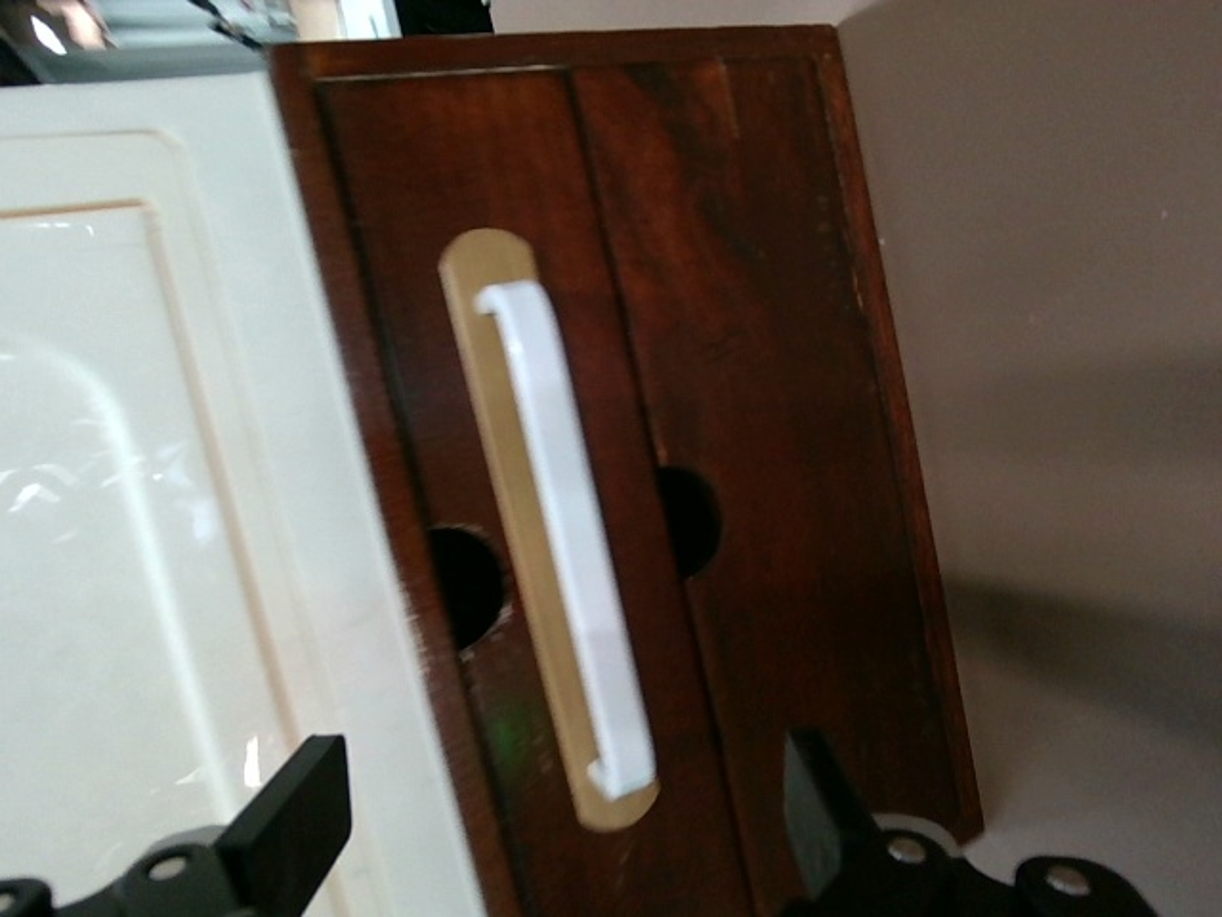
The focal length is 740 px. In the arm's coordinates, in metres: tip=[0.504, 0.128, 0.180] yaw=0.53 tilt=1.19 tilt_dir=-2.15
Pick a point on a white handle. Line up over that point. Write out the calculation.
White handle: pixel (520, 304)
Going straight down, the gripper lands at: (1102, 505)
Gap right in the picture ≈ -0.094 m
Gap up in the picture ≈ 0.055 m
Picture right, in the arm's axes = (cos(yaw), sin(yaw)) = (cos(0.53), sin(0.53)) = (0.863, 0.506)
Picture up, in the arm's axes = (-sin(yaw), cos(yaw)) = (-0.506, 0.863)
Move = gap right × picture right + gap up × picture up = -0.094 × (0.863, 0.506) + 0.055 × (-0.506, 0.863) = (-0.109, 0.000) m
Goal = tip + move = (0.504, 0.128) + (-0.109, 0.000) = (0.395, 0.128) m
Distance to move = √((-0.109)² + 0.000²) = 0.109 m
Lined up before the move (within 0.02 m)? 0.109 ≥ 0.02, so no
